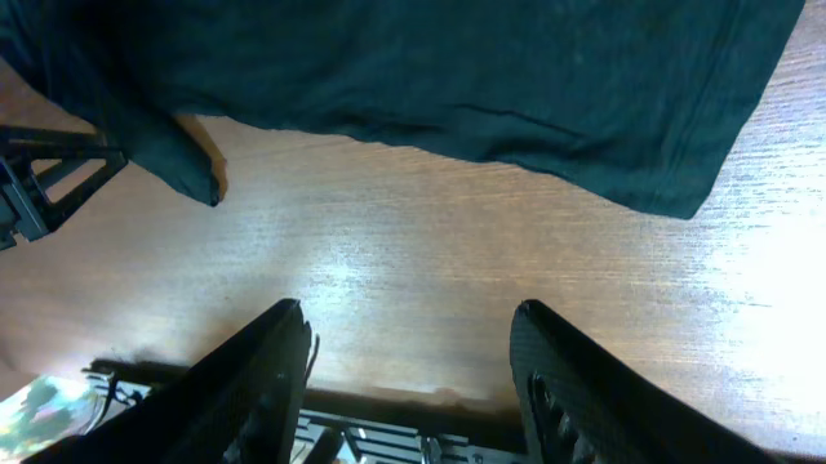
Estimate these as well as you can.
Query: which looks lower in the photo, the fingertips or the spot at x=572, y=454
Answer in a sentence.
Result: The spot at x=572, y=454 is lower in the photo.
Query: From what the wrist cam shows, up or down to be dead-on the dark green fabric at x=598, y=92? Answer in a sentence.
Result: To point right at the dark green fabric, the image-frame shift for the gripper is up.
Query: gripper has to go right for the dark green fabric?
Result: Yes
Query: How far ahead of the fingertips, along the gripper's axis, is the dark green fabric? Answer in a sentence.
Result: The dark green fabric lies ahead of the gripper tips, along the gripper axis, by 146 mm.
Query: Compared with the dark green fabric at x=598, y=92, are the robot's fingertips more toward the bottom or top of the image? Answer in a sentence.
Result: The robot's fingertips are closer to the bottom edge than the dark green fabric at x=598, y=92.
